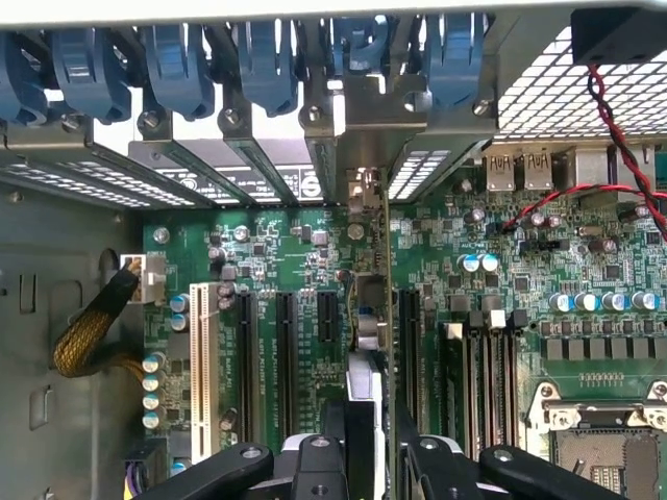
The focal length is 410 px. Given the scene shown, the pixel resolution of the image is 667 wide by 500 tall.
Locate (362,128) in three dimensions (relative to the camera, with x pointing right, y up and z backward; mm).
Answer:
(7, 31, -101)

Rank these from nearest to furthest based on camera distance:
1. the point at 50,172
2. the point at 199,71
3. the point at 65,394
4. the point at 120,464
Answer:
the point at 199,71, the point at 50,172, the point at 65,394, the point at 120,464

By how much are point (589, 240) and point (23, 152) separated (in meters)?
0.235

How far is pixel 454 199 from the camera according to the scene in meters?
0.209

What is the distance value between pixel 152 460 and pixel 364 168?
167 millimetres

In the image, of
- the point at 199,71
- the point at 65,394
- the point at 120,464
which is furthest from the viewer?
the point at 120,464

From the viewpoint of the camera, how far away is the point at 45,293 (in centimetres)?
15.4

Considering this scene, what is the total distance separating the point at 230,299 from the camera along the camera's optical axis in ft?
0.673

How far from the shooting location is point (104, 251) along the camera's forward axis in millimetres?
192

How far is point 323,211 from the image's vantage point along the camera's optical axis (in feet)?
0.694

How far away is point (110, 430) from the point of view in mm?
192

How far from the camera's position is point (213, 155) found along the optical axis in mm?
123

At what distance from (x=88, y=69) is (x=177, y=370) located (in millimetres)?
159

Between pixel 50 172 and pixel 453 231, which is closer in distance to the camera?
pixel 50 172

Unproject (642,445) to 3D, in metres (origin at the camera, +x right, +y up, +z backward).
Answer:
(0.153, -0.094, -0.201)

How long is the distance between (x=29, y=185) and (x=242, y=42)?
0.103m

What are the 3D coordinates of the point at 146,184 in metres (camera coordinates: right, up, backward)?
(-0.070, 0.026, -0.153)

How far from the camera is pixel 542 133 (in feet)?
0.546

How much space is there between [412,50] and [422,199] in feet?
0.377

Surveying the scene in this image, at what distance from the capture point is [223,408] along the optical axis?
206 mm

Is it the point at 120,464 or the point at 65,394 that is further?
the point at 120,464

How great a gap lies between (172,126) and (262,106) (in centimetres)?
2.6

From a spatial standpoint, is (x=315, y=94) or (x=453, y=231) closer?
(x=315, y=94)
